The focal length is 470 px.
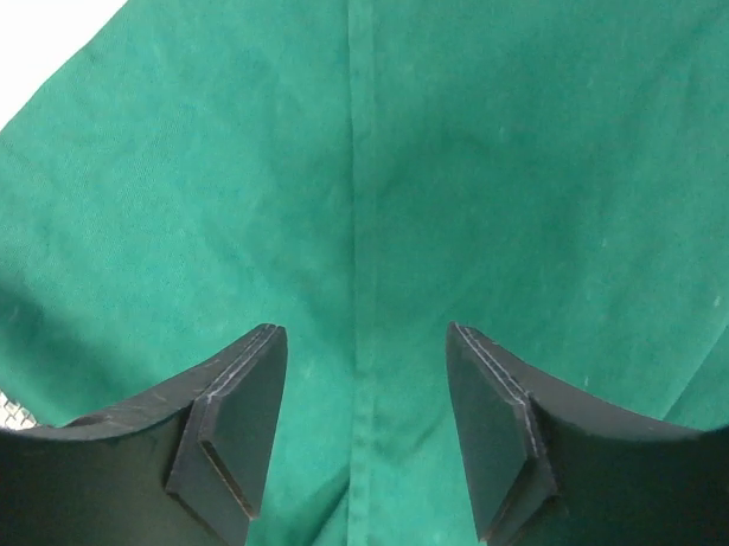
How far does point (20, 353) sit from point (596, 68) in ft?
0.833

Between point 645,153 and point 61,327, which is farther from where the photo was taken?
point 61,327

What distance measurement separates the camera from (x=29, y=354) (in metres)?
0.195

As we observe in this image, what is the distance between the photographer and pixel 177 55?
16.9 cm

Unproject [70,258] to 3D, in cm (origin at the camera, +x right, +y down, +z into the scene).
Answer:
(-12.1, -0.6, 19.0)

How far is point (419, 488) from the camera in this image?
8.41 inches

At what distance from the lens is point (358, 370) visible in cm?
19.9

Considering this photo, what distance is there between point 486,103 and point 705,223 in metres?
0.098

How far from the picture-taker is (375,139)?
17.4 centimetres

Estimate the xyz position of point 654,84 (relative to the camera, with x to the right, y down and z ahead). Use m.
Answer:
(0.105, -0.068, 0.166)

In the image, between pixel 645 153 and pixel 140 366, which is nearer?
pixel 645 153

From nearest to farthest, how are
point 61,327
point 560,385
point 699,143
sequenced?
point 560,385 < point 699,143 < point 61,327

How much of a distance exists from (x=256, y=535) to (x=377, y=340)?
11.7cm

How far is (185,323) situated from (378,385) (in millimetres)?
86

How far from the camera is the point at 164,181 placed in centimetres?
18.1

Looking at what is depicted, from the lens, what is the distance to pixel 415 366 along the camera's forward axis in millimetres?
198

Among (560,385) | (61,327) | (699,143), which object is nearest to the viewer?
(560,385)

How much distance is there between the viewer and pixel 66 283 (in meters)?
0.193

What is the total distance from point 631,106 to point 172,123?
0.170 m

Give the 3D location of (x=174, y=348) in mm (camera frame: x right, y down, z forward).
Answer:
(-81, 32, 199)

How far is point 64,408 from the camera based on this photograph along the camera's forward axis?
0.199m

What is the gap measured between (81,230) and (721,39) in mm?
250

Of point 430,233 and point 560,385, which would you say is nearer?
point 560,385
